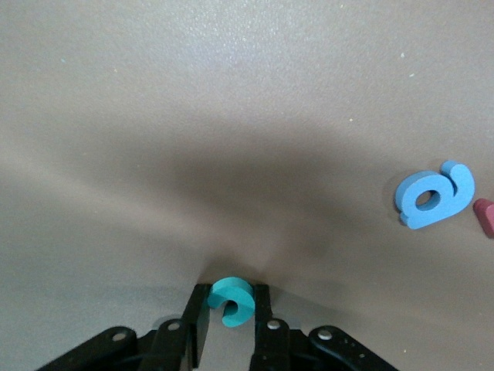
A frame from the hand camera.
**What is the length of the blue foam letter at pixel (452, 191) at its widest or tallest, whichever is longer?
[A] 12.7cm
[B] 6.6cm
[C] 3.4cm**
[C] 3.4cm

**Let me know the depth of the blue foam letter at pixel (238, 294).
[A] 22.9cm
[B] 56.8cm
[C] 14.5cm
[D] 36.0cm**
[C] 14.5cm

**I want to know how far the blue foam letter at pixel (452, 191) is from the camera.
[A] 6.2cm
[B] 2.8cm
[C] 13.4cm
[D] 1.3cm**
[C] 13.4cm

